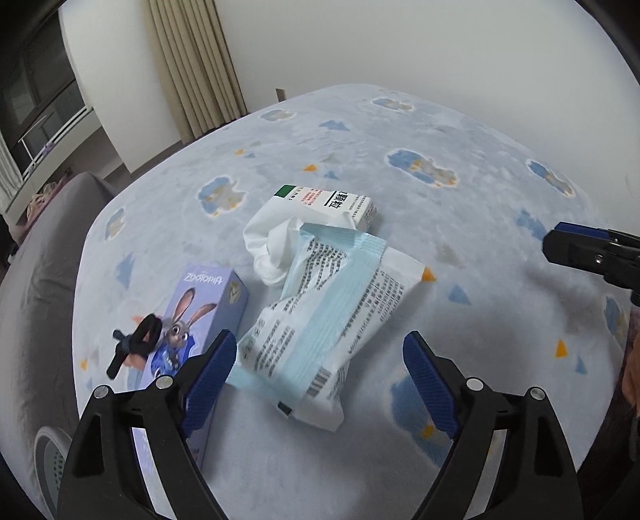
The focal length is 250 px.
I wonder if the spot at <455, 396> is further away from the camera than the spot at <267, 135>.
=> nope
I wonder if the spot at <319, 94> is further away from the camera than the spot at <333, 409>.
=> yep
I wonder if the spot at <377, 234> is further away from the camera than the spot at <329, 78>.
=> nope
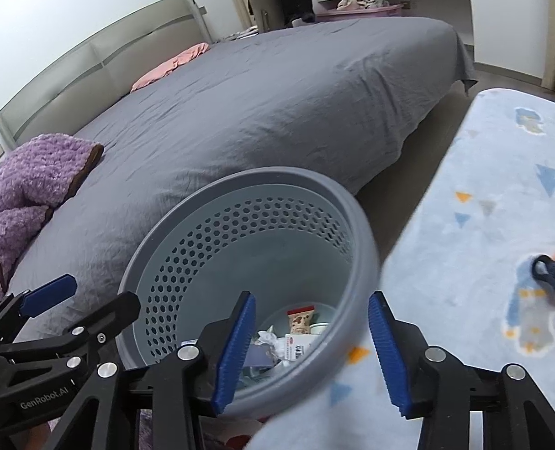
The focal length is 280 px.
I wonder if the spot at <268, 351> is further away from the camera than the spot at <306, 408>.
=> yep
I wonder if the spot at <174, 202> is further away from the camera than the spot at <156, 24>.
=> nope
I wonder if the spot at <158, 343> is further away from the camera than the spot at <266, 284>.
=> nope
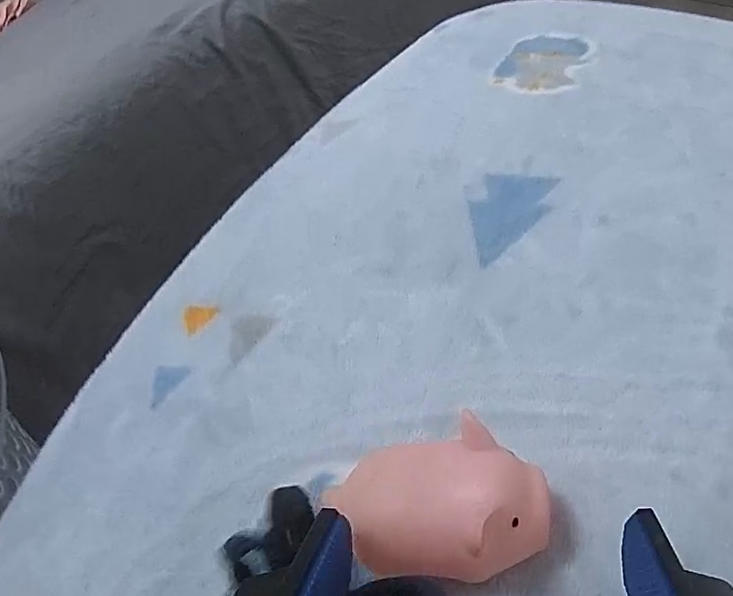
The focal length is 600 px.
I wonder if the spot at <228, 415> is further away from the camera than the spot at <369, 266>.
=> nope
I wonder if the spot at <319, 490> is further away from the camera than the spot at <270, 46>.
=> nope
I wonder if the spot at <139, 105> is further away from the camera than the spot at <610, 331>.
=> yep
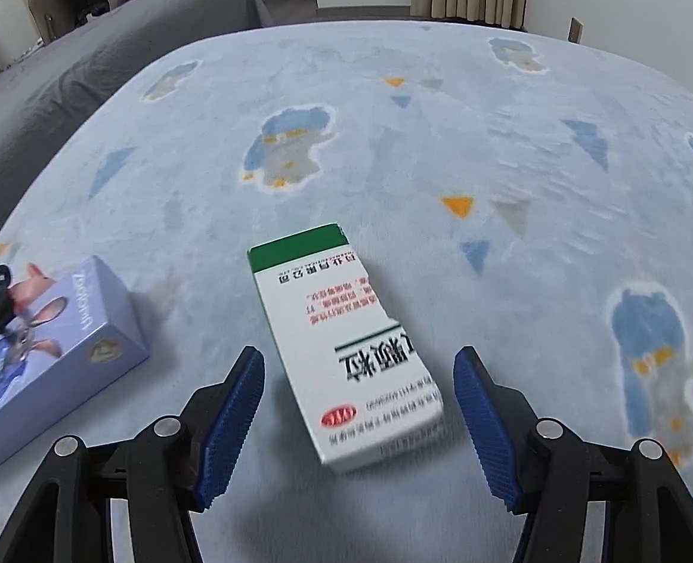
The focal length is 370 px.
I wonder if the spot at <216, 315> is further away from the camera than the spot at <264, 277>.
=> yep
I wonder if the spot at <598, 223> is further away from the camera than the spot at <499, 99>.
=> nope
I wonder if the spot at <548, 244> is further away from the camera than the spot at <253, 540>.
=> yep
